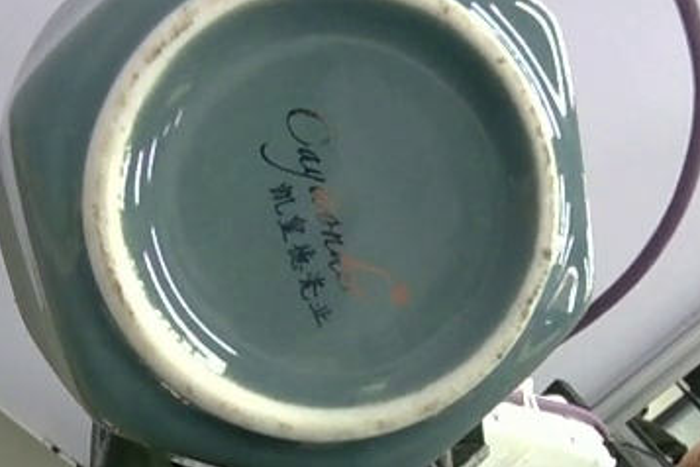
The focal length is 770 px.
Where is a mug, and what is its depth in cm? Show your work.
Position in the image: (295, 210)
Edges: (15, 87), (584, 307)
Size in pixels = √((584 − 15)² + (307 − 87)²) = 610 px
Physical size ≈ 6.3 cm
Distance = focal length × physical size ÷ size in pixels = 770 × 6.3 ÷ 610 = 8.0 cm
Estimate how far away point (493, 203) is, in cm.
8.0
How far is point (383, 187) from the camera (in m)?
0.080
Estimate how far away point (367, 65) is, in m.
0.077
